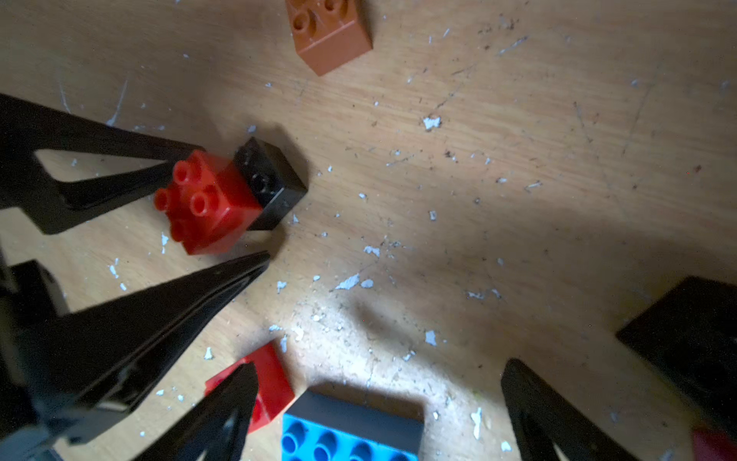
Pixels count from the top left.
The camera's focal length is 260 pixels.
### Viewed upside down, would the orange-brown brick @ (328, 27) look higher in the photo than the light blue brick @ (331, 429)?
no

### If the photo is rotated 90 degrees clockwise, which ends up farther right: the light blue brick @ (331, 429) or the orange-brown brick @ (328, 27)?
the orange-brown brick

